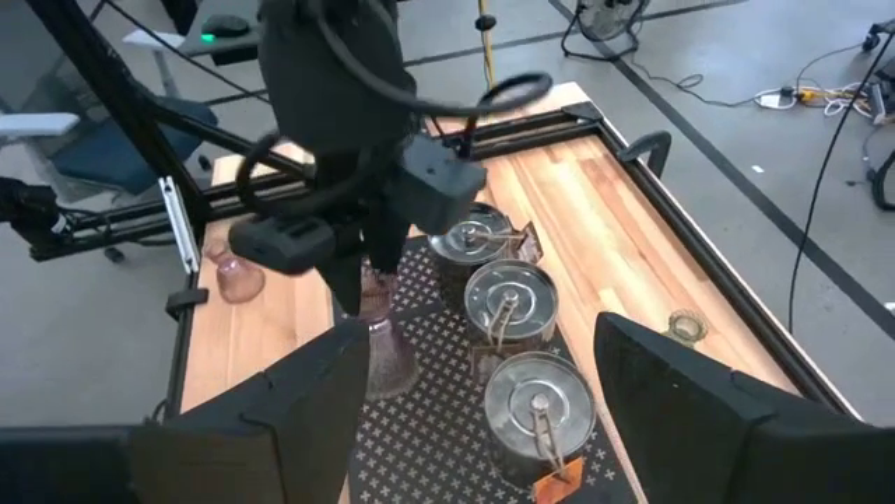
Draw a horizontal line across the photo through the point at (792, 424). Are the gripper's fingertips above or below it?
Above.
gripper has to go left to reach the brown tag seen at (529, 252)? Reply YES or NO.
NO.
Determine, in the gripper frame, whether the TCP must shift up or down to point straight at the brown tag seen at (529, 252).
Down.
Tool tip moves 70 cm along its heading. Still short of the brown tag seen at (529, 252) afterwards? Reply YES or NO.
NO.
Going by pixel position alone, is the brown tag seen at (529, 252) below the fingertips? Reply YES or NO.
NO.
